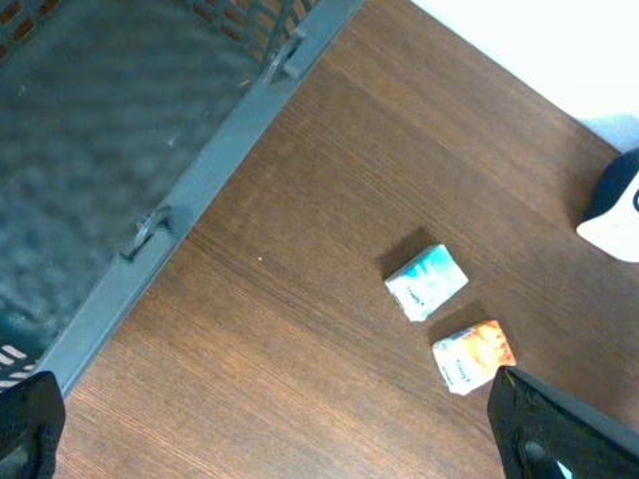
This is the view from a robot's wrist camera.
### What is the depth value of the spot at <352, 381>? Measure in mm.
464 millimetres

### Depth-wise, the spot at <189, 140> or the spot at <615, 128>: which comes first?
the spot at <189, 140>

### Say whether the spot at <318, 402> is located less than 200 millimetres from the camera that shot this.
nope

### The spot at <217, 325> is how far from the camera? Measure in mm.
436 millimetres

### How far from the camera would you say the spot at <454, 447> is? Measure in mm.
481 millimetres

### Camera distance of the spot at <368, 306>? Measure in mm.
482 millimetres

### Measure how far the spot at <352, 381> and the spot at <217, 325> are from each other. Measure in mm.
154 millimetres

### How distant is the spot at <318, 402> from the spot at <368, 306>? Measure in mm.
114 millimetres

